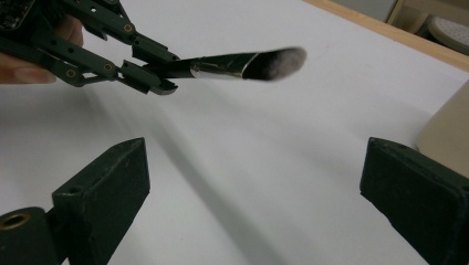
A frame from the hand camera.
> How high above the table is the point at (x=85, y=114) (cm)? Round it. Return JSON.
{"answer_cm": 0}
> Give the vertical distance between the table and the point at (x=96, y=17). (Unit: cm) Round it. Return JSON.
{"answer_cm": 10}
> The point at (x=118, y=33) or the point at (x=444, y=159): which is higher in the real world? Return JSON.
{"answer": "point at (x=118, y=33)"}
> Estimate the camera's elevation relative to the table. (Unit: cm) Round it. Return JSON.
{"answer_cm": 18}
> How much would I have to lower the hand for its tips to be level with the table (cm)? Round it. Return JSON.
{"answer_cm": 9}
